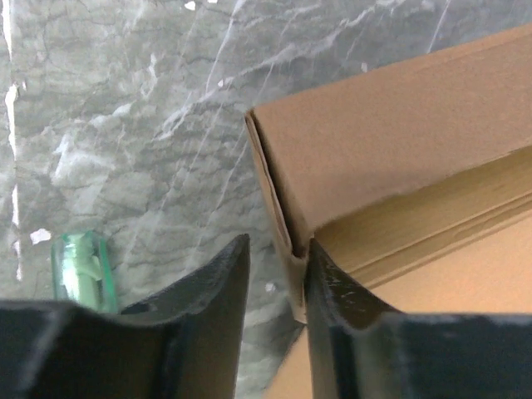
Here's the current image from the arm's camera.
Question: camera to the paper box near 439,125 distance pls
(in inches)
Answer: Maybe 5.3 in.

Question: Sideways adjustment for the paper box near 439,125 in inches?
Answer: Something like 2.4 in to the right.

